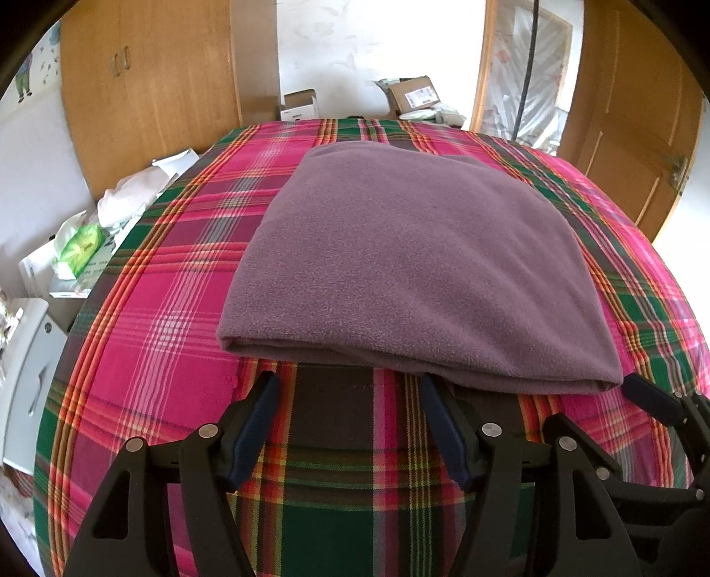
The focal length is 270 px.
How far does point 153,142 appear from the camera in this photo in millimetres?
631

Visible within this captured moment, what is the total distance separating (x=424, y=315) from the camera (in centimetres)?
10.5

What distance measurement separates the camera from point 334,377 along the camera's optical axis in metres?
0.129

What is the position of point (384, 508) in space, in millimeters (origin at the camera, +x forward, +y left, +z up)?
(90, -13, -84)

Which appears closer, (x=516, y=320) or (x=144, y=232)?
(x=516, y=320)

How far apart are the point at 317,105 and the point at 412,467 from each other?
1.442 metres

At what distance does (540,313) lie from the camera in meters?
0.117

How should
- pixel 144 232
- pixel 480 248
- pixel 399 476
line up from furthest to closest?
pixel 144 232 > pixel 480 248 > pixel 399 476

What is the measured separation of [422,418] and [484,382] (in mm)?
33

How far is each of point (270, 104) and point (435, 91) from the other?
0.717 m

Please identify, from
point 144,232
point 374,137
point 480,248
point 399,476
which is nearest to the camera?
point 399,476

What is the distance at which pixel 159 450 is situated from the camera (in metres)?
0.063

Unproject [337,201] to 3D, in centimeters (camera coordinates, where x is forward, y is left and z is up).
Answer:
(14.5, 0.9, 5.8)

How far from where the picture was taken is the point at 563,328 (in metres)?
0.114

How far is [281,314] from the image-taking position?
10.2 cm

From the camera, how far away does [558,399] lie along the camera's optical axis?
0.115 meters

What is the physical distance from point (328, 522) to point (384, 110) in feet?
4.784

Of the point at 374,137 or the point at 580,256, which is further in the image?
the point at 374,137

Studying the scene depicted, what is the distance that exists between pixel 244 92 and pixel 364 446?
967mm

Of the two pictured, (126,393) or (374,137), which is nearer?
(126,393)

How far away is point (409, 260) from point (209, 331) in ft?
0.380

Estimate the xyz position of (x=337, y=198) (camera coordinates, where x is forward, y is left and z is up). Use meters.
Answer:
(0.147, 0.009, 0.061)

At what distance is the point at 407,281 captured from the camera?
0.113 meters
